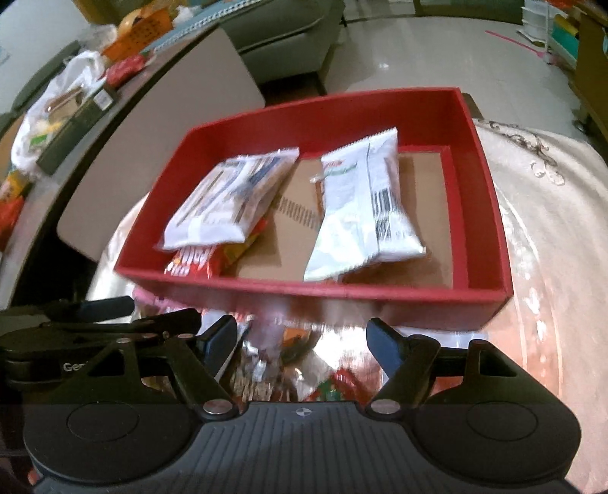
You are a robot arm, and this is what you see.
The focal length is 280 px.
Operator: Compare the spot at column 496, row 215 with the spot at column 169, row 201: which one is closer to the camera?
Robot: the spot at column 496, row 215
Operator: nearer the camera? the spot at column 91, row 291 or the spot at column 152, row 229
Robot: the spot at column 152, row 229
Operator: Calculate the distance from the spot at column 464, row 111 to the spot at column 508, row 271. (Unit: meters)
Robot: 0.133 m
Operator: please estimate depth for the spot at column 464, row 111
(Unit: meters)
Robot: 0.170 m
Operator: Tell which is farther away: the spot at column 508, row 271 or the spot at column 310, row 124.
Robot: the spot at column 310, row 124
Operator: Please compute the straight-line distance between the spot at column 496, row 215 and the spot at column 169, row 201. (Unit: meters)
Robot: 0.275 m
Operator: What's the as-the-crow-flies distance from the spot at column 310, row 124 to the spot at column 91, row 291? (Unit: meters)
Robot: 0.353 m
